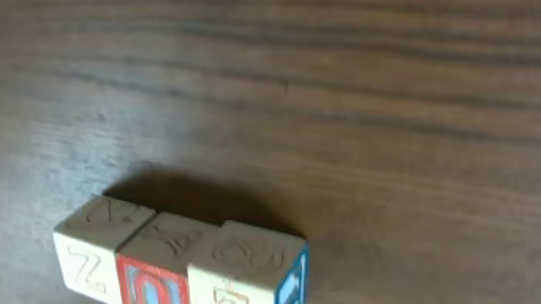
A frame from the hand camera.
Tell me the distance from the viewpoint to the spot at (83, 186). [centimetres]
About 21.1 centimetres.
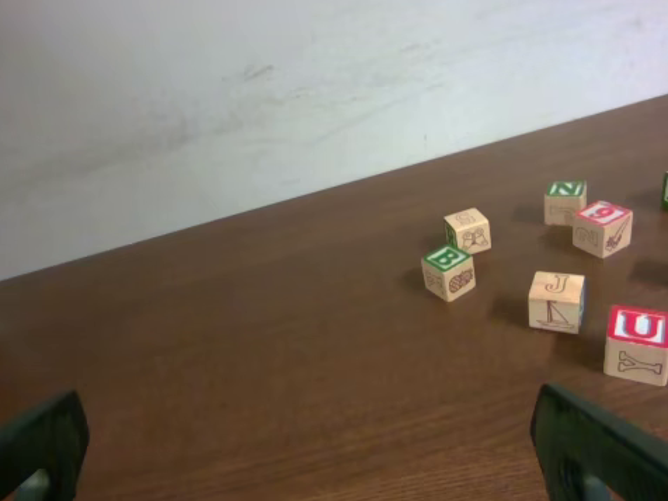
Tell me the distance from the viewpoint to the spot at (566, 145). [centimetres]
About 55.7 centimetres.
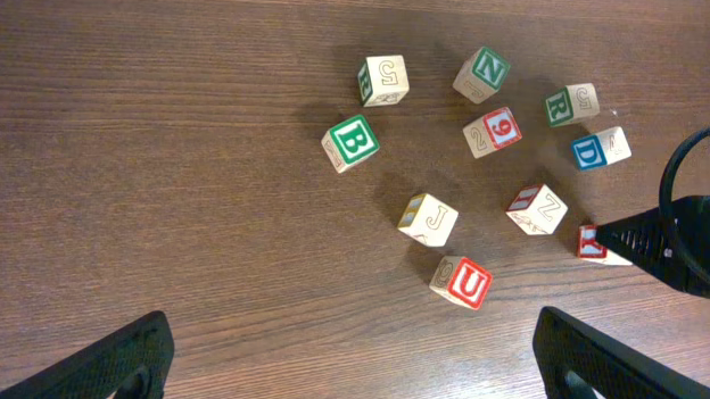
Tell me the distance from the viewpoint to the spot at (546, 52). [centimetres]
About 36.7 centimetres.
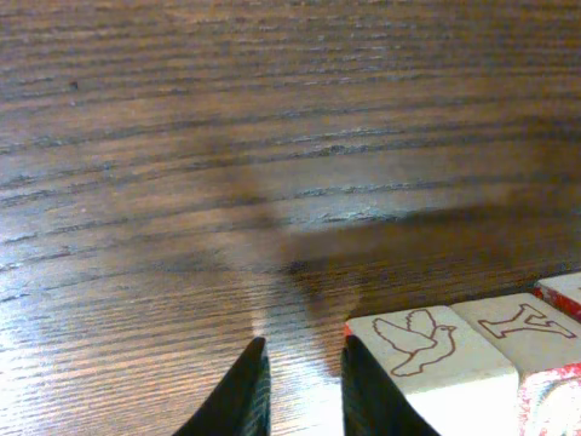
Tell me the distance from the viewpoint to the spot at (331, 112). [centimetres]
About 8.1 centimetres.
